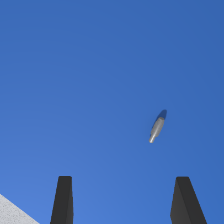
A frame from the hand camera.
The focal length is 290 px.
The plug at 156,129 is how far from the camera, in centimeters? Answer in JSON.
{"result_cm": 31.5}
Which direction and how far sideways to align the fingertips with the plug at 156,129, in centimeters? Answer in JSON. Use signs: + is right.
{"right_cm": 5.3}
